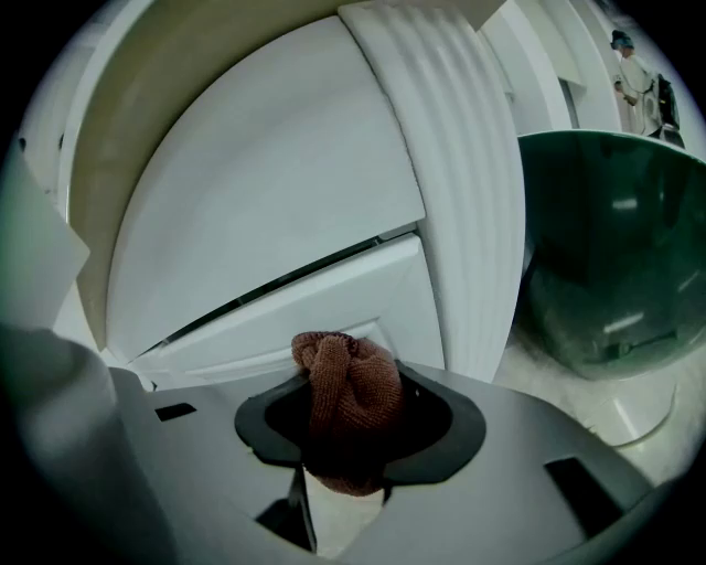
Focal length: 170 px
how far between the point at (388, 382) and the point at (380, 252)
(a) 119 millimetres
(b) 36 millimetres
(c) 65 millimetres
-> (c)
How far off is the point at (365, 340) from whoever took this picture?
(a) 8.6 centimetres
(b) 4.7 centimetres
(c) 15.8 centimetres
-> (a)
